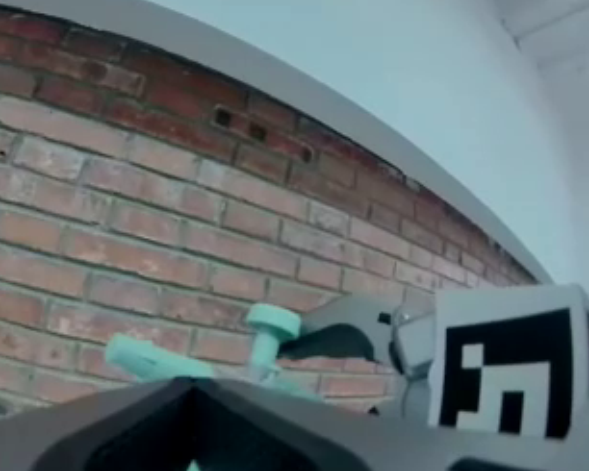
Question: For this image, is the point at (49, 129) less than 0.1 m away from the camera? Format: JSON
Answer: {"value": false}

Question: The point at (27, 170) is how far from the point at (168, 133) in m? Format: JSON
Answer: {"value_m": 0.240}

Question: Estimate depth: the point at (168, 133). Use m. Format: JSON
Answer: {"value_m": 0.445}

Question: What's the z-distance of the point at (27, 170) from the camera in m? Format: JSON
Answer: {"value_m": 0.306}

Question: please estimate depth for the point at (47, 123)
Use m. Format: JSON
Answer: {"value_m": 0.325}

